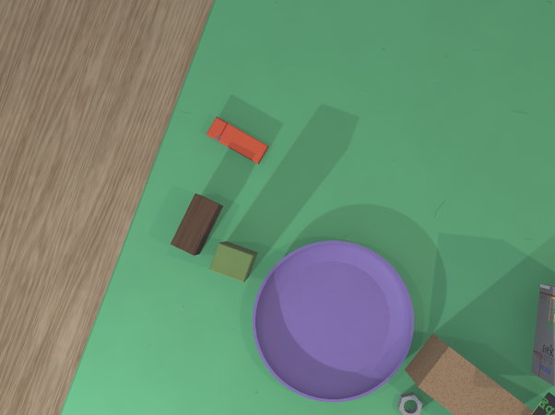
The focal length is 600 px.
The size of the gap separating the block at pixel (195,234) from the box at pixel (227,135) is 5 centimetres.
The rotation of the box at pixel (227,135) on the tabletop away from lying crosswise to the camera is 30 degrees.
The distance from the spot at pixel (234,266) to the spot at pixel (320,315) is 10 centimetres.
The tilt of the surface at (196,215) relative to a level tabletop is 0 degrees.
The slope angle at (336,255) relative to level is 23 degrees.
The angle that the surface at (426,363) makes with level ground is 90 degrees.
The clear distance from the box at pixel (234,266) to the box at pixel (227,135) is 8 centimetres.
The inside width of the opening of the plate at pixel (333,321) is 14 centimetres.
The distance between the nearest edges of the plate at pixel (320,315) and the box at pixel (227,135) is 9 centimetres.
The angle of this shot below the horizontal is 87 degrees.
